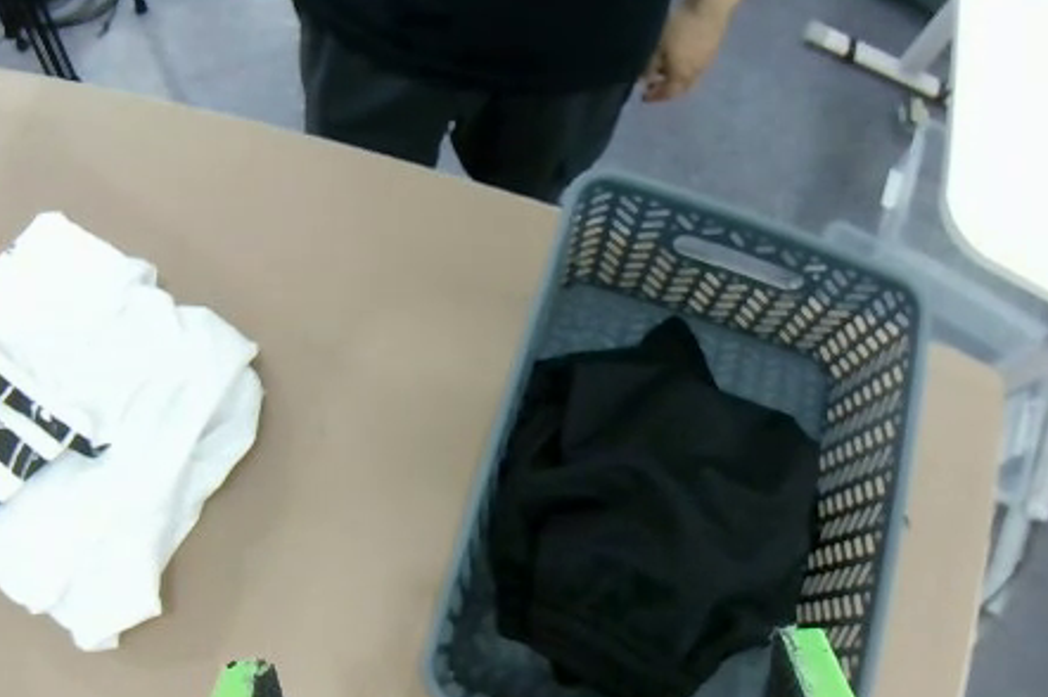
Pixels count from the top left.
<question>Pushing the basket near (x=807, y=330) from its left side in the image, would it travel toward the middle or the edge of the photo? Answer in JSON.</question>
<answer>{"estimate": "the edge"}</answer>
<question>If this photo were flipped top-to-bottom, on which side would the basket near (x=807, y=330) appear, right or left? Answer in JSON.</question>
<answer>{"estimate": "right"}</answer>
